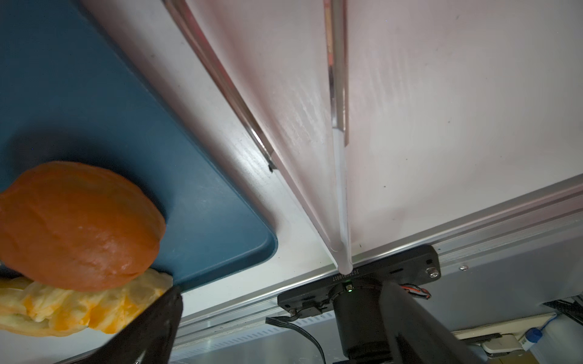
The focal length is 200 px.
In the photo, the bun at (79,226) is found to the left of the gripper.
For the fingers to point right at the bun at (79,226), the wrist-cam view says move up.
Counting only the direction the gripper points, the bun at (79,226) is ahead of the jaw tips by 29 mm.
